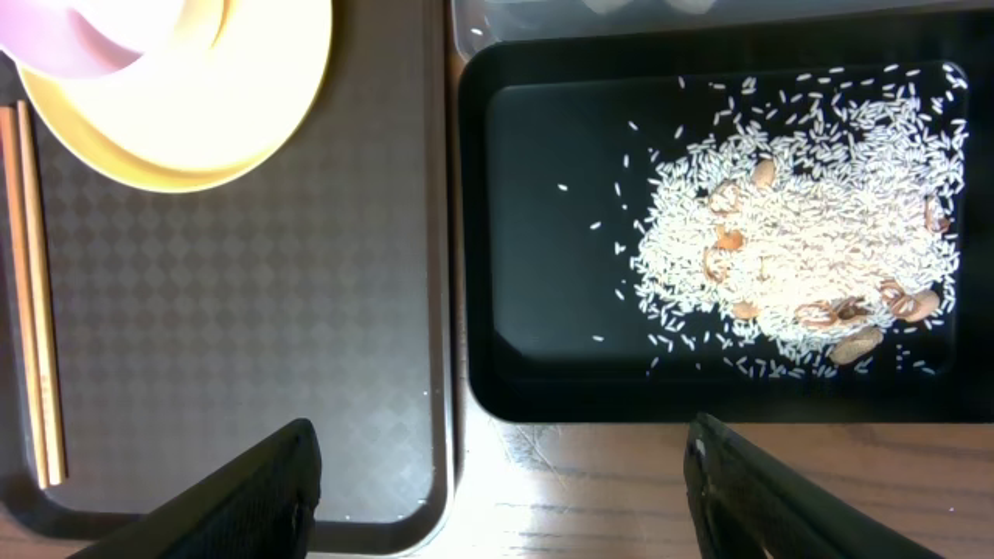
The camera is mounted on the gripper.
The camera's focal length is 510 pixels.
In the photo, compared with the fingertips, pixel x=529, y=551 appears lower.
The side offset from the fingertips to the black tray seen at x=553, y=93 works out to 1.3 inches to the right.
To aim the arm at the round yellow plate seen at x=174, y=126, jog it 7.4 inches to the left and 1.2 inches up.
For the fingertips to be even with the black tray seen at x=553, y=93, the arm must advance 8.7 inches.
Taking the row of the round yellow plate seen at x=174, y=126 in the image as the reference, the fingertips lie below it.
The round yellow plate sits 11.5 inches from the camera.
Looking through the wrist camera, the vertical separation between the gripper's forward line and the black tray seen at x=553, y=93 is 1.9 inches up.
